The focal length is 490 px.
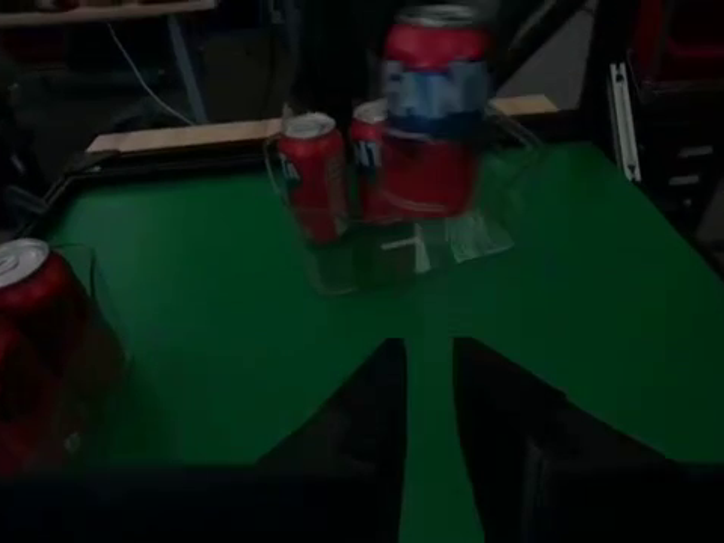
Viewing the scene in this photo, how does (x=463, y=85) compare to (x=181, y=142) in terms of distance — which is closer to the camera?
(x=463, y=85)

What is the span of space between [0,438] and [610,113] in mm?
714

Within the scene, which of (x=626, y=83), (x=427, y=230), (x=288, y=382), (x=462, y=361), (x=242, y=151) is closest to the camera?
(x=462, y=361)

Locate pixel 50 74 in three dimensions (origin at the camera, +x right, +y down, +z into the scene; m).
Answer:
(-1.974, -1.249, 3.149)

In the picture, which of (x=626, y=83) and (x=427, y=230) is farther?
(x=626, y=83)

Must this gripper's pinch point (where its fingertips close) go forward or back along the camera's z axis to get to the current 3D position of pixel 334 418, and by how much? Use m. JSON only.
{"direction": "back", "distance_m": 0.041}

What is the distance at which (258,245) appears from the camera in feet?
1.814

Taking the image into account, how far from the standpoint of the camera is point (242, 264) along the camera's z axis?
1.735ft

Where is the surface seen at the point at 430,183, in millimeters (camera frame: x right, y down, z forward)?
(41, -53, 293)

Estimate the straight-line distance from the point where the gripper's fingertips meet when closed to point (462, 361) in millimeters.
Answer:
15

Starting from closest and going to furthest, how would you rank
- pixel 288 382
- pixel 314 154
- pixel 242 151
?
1. pixel 288 382
2. pixel 314 154
3. pixel 242 151

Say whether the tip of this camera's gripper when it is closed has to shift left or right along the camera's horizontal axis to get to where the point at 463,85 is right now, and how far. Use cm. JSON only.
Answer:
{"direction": "right", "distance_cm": 4.1}

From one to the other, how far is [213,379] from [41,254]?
158 mm

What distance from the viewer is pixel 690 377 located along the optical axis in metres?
0.369

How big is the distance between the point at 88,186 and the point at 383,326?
0.504 metres

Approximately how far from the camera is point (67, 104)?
3196 millimetres

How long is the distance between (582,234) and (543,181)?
11.3 cm

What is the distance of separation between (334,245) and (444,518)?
30.3cm

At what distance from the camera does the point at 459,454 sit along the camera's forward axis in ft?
1.116

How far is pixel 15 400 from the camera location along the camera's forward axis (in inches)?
12.15

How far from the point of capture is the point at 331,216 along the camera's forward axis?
0.510 meters

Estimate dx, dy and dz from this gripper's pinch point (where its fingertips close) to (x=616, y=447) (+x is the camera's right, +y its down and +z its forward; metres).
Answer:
(0.017, 0.002, -0.050)

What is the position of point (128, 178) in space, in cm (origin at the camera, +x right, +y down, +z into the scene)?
(-32.9, -13.1, 69.9)

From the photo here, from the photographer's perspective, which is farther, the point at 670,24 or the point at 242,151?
the point at 670,24

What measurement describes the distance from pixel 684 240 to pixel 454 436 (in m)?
0.342

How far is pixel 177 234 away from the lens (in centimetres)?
58.3

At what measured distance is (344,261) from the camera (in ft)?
1.689
